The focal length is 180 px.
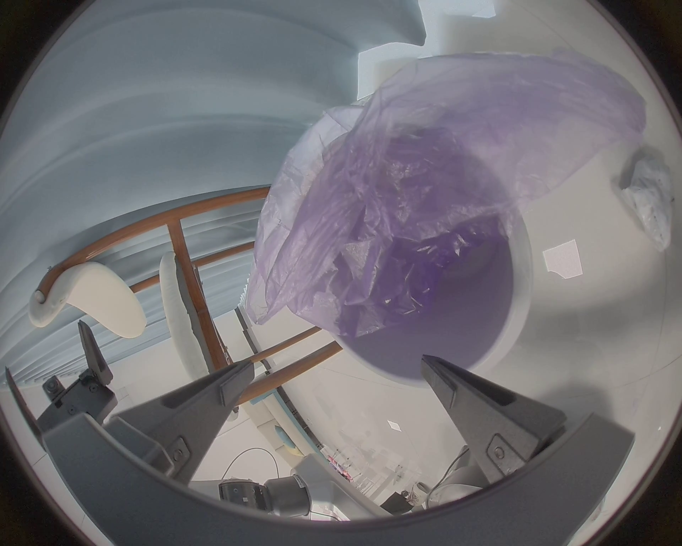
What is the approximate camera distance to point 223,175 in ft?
1.018

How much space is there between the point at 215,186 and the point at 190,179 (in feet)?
0.170

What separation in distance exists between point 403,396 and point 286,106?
858 mm

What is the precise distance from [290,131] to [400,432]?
1116 millimetres

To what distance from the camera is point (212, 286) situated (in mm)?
1042

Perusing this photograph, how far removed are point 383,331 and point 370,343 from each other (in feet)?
0.071

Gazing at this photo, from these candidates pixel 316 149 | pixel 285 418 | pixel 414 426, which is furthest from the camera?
pixel 285 418

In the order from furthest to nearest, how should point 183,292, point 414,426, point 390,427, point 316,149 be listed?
point 390,427 → point 414,426 → point 183,292 → point 316,149

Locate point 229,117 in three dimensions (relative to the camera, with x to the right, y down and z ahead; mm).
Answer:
(-226, -318, 269)

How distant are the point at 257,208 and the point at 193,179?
30.4 cm

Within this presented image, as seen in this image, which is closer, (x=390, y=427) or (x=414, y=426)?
(x=414, y=426)

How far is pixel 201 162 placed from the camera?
10.65 inches

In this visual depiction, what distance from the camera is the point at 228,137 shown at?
0.284 meters

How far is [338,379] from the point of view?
2.873 feet

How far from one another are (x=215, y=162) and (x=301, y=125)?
0.751 feet

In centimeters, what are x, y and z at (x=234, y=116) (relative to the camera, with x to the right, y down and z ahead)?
(-21.7, -32.5, 27.5)

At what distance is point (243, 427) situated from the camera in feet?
7.512

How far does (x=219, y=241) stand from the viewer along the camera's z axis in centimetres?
60.2

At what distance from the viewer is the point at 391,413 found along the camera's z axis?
0.613m

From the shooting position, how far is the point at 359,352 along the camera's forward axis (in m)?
0.188

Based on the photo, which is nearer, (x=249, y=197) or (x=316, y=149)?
(x=316, y=149)

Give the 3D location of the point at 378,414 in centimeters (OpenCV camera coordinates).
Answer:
(17.7, 63.6, 69.3)

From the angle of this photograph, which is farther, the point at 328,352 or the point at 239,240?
the point at 239,240
